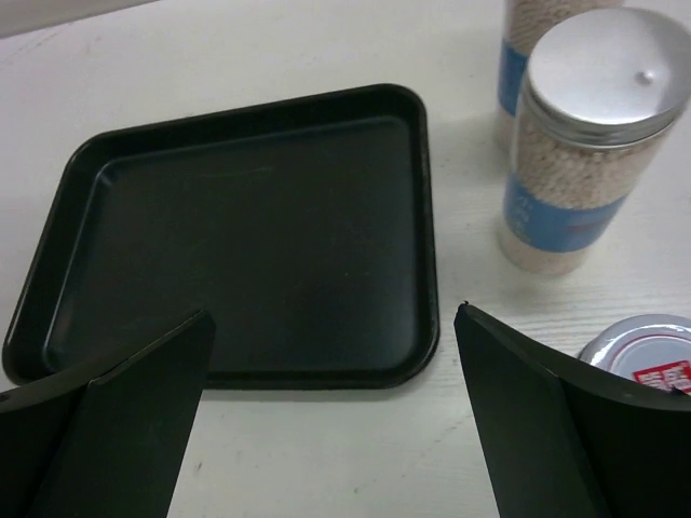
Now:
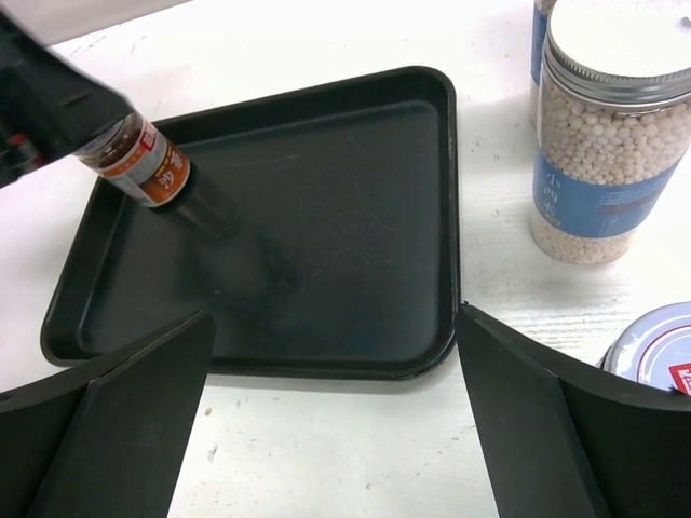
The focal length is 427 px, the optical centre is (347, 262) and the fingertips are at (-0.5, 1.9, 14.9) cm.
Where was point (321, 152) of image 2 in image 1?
[295, 165]
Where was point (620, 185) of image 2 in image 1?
[585, 209]
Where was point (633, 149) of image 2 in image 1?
[597, 180]
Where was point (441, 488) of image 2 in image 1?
[427, 488]
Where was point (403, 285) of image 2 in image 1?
[381, 296]
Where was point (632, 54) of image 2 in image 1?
[600, 103]
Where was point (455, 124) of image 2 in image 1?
[427, 142]
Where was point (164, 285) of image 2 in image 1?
[136, 300]
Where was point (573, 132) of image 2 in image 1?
[547, 164]
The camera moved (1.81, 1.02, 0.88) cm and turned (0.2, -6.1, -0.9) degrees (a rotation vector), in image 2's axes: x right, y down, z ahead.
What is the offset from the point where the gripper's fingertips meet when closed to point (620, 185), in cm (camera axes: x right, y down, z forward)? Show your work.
In image 1: (585, 209)
Lens distortion: small
With the camera's turn undone = (585, 209) rotated by (-0.2, 6.1, 0.9) degrees = (649, 211)
Shift in x = 649 − 620 = 29 px
Pixels from centre = 649 − 347 = 302 px
Depth = (focal length × move right − pixels from centre × move ahead) / shift = (427 × 1.81 − 302 × 0.88) / 29 = (772.87 − 265.76) / 29 = 507.11 / 29 = 17.5 cm
Right of the camera ≈ 11.4 cm
Down from the camera ≈ -3.2 cm
Offset = (right, down, depth) − fingertips = (11.4, -3.2, 17.5) − (-0.5, 1.9, 14.9) = (11.9, -5.1, 2.6) cm
Between the fingers? no
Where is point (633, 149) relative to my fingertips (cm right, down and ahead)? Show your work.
In image 1: (597, 180)
Lens distortion: small
With the camera's turn undone = (597, 180) rotated by (-0.2, 6.1, 0.9) degrees = (664, 180)
Shift in x = 664 − 633 = 31 px
Pixels from centre = 664 − 347 = 317 px
Depth = (focal length × move right − pixels from centre × move ahead) / shift = (427 × 1.81 − 317 × 0.88) / 31 = (772.87 − 278.96) / 31 = 493.91 / 31 = 15.9 cm
Right of the camera ≈ 10.8 cm
Down from the camera ≈ -4.3 cm
Offset = (right, down, depth) − fingertips = (10.8, -4.3, 15.9) − (-0.5, 1.9, 14.9) = (11.3, -6.2, 1.0) cm
Between the fingers? no
